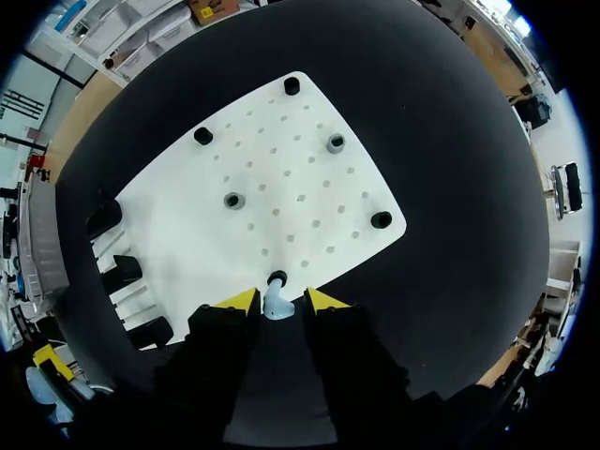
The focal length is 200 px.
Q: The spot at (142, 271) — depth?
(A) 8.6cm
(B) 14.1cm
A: B
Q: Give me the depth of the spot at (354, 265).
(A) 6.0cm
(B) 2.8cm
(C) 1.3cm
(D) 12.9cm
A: D
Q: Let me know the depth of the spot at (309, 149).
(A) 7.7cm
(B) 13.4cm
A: B
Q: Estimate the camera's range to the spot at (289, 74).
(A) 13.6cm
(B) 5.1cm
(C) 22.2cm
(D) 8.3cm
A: A
